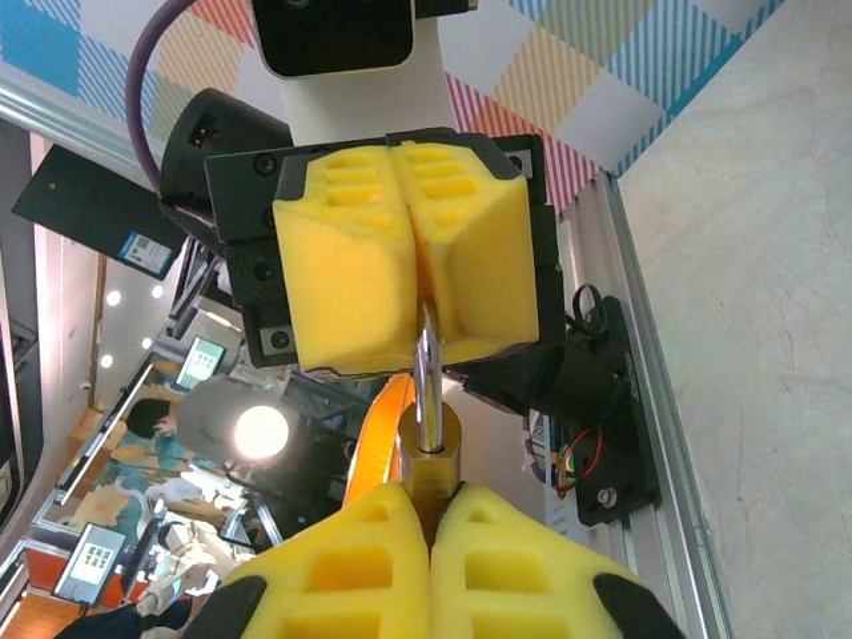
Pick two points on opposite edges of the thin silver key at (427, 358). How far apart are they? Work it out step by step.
True size ≈ 2.5 cm
Edge pixels: (426, 304), (430, 453)
Apparent size = √((430 - 426)² + (453 - 304)²) = 149 px
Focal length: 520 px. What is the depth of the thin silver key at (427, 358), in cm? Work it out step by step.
Distance = focal length · true size / apparent size = 520 · 2.5 / 149 = 8.7 cm
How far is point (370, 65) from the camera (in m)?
0.141
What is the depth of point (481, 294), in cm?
8.8
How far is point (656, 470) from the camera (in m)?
0.347
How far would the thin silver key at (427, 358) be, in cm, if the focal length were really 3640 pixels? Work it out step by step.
Distance = focal length · true size / apparent size = 3640 · 2.5 / 149 = 61.1 cm
